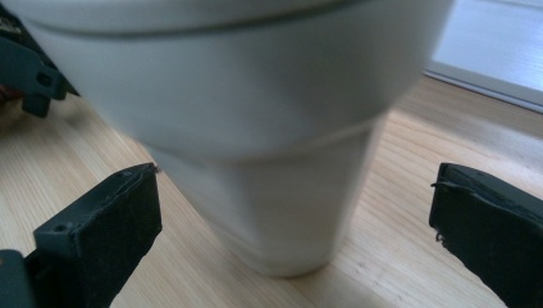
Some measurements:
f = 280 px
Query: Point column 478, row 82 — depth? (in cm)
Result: 20.5 cm
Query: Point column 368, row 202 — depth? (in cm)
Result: 16.6 cm
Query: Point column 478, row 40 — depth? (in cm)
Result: 22.8 cm
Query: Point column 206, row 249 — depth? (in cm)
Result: 16.1 cm
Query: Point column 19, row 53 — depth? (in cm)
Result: 19.4 cm
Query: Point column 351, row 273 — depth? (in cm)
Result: 14.2 cm
